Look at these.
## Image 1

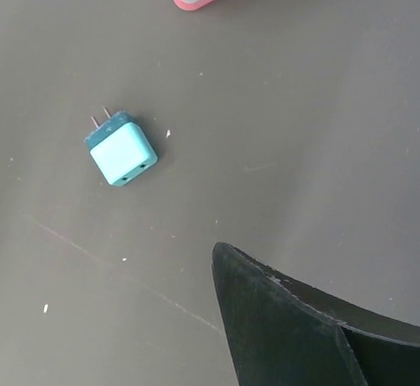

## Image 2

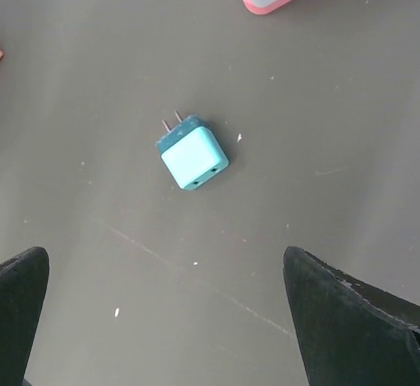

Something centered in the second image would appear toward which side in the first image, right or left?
left
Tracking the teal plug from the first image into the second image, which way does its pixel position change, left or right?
right
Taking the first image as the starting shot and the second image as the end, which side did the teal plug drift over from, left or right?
left
